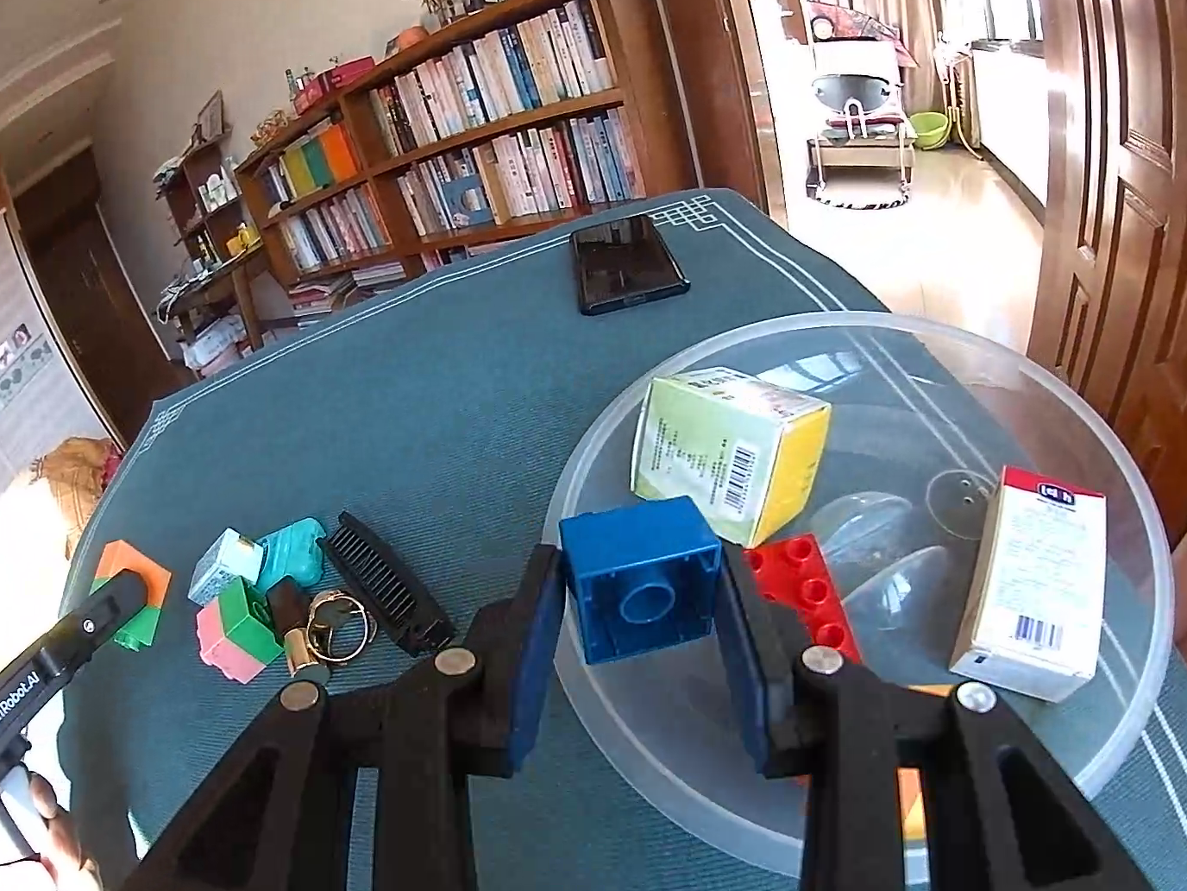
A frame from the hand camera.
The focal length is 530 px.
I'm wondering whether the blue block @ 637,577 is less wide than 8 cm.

yes

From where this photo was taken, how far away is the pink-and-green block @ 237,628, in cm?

about 17.9 cm

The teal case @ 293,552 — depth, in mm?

about 227 mm

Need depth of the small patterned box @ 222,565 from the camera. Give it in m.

about 0.196 m

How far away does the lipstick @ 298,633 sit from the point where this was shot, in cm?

about 18.7 cm

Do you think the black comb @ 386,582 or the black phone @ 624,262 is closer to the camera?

the black comb

